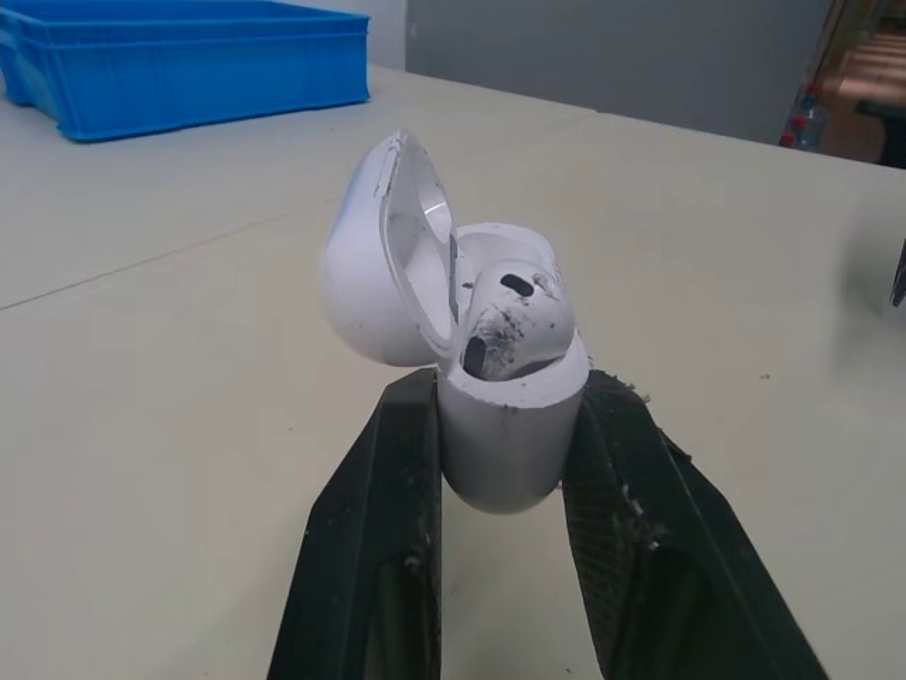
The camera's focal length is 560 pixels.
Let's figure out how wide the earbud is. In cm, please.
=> 1.4 centimeters
